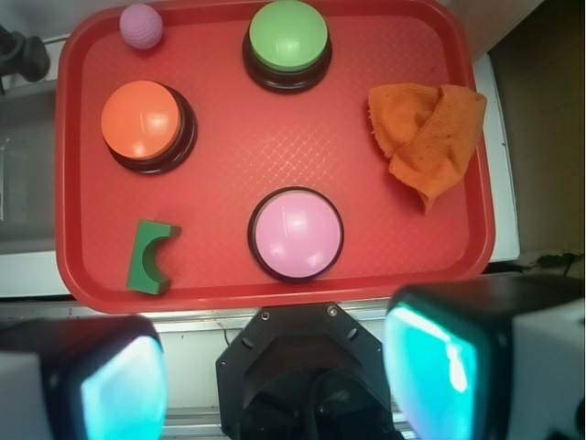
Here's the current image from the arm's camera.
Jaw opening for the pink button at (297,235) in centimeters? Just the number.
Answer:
8.2
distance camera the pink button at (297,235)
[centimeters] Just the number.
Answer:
25.4
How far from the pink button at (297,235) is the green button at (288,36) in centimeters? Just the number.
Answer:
17.8
